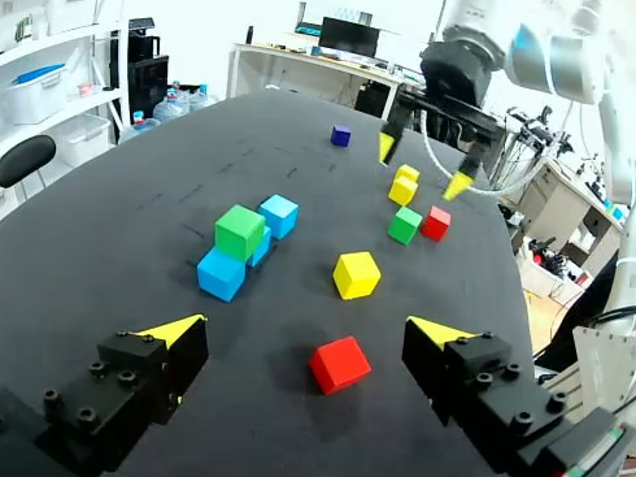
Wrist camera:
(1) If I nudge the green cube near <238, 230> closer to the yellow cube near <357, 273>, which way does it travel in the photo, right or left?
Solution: right
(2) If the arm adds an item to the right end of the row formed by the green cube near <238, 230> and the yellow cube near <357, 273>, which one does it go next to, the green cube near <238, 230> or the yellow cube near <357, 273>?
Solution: the yellow cube
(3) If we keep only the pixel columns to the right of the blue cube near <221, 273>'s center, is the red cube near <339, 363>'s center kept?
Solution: yes
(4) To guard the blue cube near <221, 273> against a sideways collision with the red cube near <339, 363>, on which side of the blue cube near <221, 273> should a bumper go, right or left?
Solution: right
